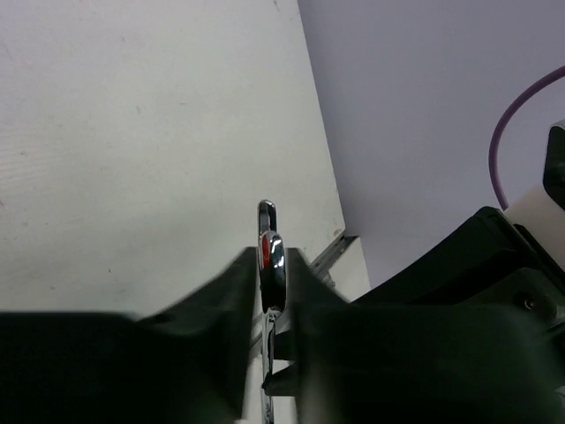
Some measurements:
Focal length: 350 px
1. The spot at pixel [116, 208] — depth in centimeters? Number only.
29.2
2. I'd like to know the distance between the spot at pixel [491, 18] and the spot at pixel [116, 208]. Answer in centimeters. Number only.
66.2
3. What is the distance between the spot at pixel [389, 230] and the spot at pixel [71, 233], measured point to point in centimeters? Number only.
63.1
4. Okay, the spot at pixel [491, 18] versus the spot at pixel [31, 140]: which one's closer to the camera?
spot at pixel [31, 140]
5. Is the distance from the camera to the spot at pixel [508, 47] smaller than the distance from the camera to the spot at pixel [114, 237]? Write 1 for yes and 0 for no.
0
